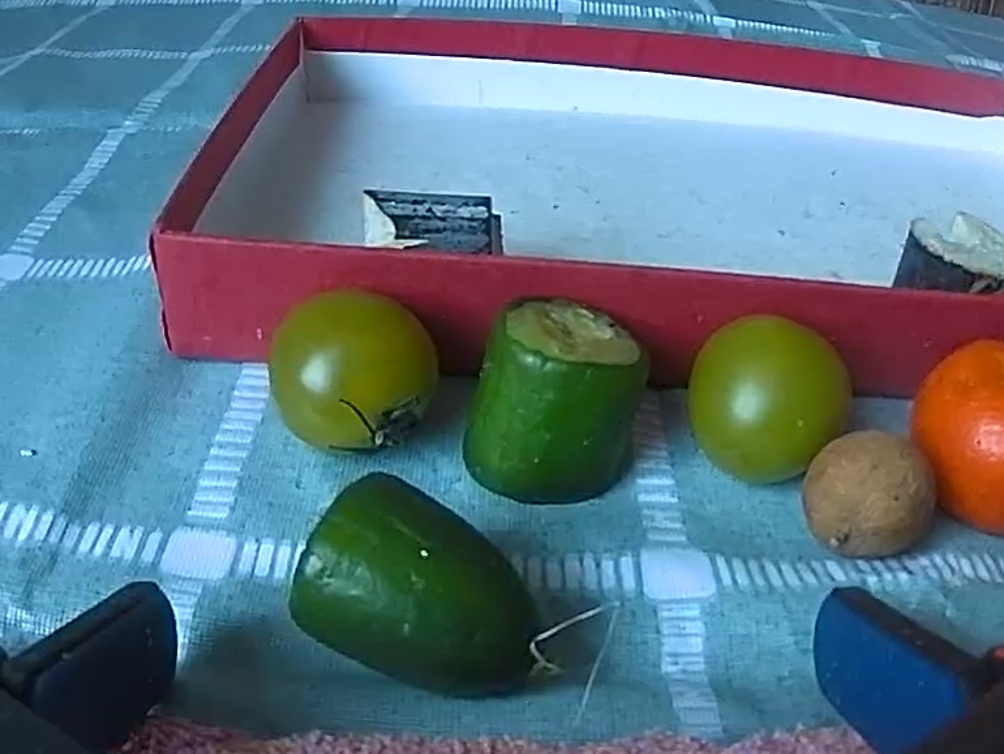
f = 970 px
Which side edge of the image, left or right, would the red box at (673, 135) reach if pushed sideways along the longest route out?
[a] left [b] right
[a] left
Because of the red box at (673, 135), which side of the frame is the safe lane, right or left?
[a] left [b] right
[a] left
